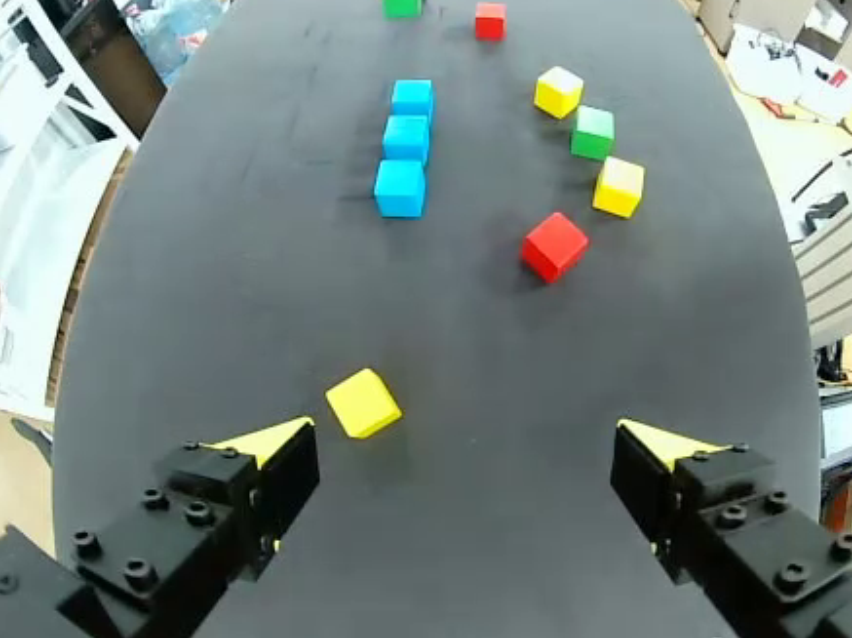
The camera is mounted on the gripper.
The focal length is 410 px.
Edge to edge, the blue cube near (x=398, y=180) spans 35 mm.
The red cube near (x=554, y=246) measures 39 mm across.
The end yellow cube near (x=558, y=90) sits 314 mm from the camera.
